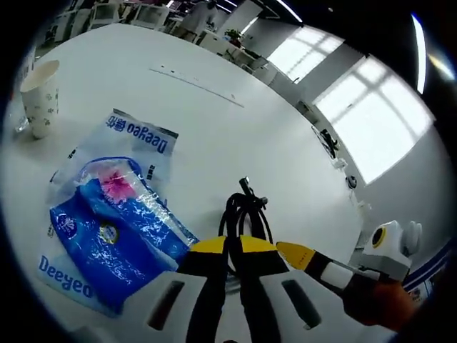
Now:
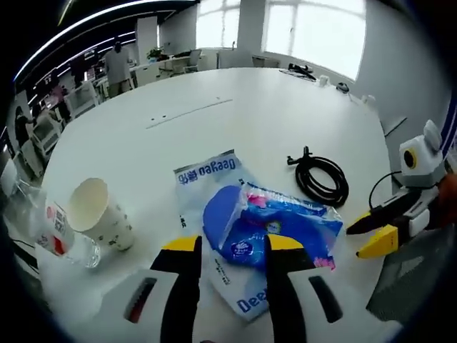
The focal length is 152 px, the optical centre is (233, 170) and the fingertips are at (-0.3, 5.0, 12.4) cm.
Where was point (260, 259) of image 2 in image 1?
[73, 252]
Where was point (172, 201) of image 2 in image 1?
[89, 132]
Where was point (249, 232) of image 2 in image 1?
[86, 216]
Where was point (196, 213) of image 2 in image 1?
[86, 157]
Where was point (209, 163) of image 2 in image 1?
[142, 126]
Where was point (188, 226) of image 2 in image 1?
[72, 160]
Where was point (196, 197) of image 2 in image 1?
[102, 146]
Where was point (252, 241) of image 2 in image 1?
[80, 228]
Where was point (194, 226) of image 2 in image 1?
[74, 165]
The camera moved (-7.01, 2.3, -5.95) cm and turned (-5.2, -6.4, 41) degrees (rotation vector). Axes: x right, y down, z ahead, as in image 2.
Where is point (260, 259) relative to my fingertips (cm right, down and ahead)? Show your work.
Same point in image 1: (73, 252)
Lens distortion: too large to triangulate
Estimated depth ≈ 13.3 cm
Right of the camera ≈ 2.8 cm
Down from the camera ≈ 9.0 cm
From the fingertips = (right, down, depth) − fingertips = (2.8, 9.0, 13.3) − (-0.3, 5.0, 12.4) = (3.1, 4.0, 0.9) cm
Between the fingers? no
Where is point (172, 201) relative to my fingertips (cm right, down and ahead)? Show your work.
Same point in image 1: (89, 132)
Lens distortion: too large to triangulate
Estimated depth ≈ 20.1 cm
Right of the camera ≈ -8.7 cm
Down from the camera ≈ 4.4 cm
From the fingertips = (right, down, depth) − fingertips = (-8.7, 4.4, 20.1) − (-0.3, 5.0, 12.4) = (-8.4, -0.6, 7.7) cm
Between the fingers? no
